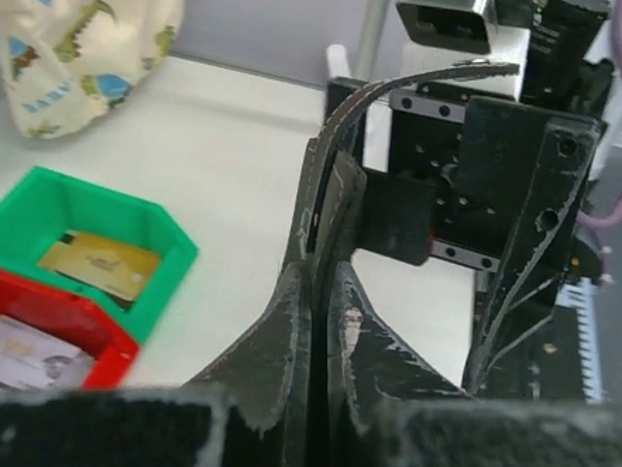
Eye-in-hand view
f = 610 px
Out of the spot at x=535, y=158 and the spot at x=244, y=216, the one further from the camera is the spot at x=244, y=216.
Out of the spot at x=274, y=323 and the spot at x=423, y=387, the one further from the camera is the spot at x=274, y=323.
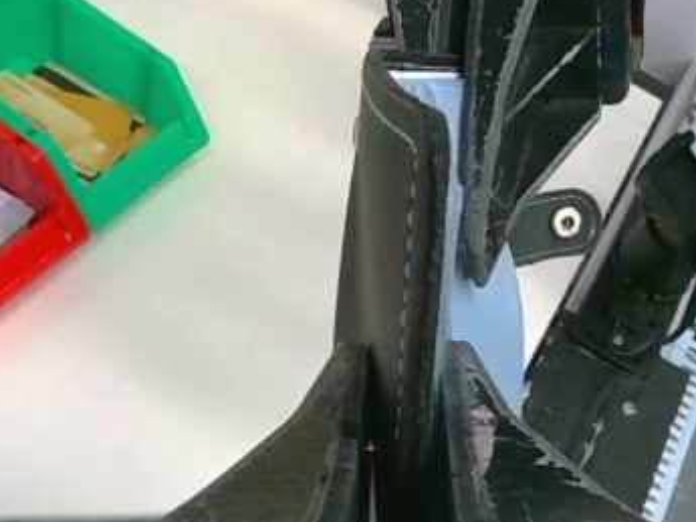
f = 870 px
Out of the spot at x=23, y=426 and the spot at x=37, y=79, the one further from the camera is the spot at x=37, y=79.
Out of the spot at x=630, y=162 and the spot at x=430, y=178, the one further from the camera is the spot at x=630, y=162.
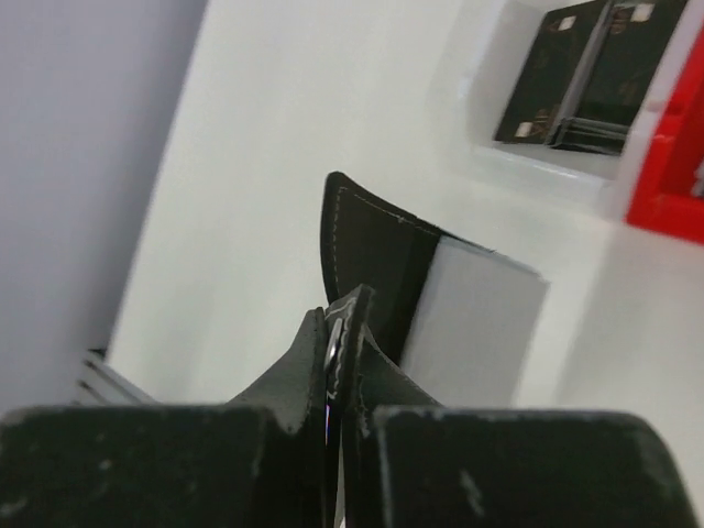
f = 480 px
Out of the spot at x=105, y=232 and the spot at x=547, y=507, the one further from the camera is the spot at x=105, y=232.
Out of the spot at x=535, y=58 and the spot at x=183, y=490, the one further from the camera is the spot at x=535, y=58.
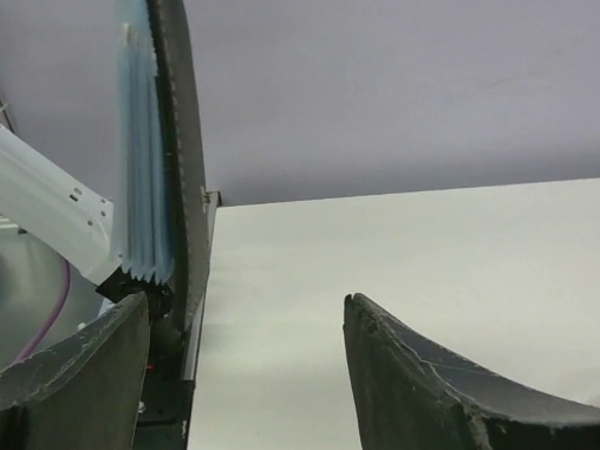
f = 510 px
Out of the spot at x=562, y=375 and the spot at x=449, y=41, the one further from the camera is the spot at x=449, y=41.
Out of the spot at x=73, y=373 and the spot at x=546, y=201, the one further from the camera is the spot at x=546, y=201.
